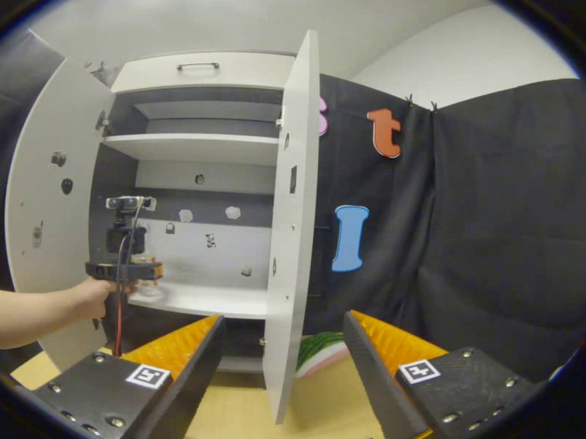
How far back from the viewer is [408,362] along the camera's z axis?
78 millimetres

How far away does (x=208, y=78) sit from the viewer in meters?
0.45

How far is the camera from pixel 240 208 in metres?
0.71

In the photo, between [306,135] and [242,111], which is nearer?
[306,135]

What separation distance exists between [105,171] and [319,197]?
2.390 feet

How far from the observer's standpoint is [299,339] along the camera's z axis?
0.25 meters

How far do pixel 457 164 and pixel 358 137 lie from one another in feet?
1.68

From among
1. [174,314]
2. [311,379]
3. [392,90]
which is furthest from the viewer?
[392,90]

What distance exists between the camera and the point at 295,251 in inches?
10.11

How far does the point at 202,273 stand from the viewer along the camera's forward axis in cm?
69.6

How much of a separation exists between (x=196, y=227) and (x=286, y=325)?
1.732 ft

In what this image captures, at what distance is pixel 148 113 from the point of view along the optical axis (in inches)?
22.63

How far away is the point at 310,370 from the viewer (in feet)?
2.08

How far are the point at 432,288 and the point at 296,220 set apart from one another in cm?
99.2

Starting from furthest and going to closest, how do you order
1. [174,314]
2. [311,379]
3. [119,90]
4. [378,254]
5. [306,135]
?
1. [378,254]
2. [174,314]
3. [311,379]
4. [119,90]
5. [306,135]

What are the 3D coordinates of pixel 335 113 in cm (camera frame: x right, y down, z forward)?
(18.3, -50.8, 87.9)

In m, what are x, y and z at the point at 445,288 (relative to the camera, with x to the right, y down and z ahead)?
(0.699, 0.349, 0.842)

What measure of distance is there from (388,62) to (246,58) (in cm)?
188.1

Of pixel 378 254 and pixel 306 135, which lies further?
pixel 378 254

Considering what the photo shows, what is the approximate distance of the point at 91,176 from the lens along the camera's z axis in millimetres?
386

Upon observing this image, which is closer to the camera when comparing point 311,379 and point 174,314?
point 311,379

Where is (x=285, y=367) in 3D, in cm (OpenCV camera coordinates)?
(-0.7, 22.3, 25.0)

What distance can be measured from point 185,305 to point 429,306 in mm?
1028
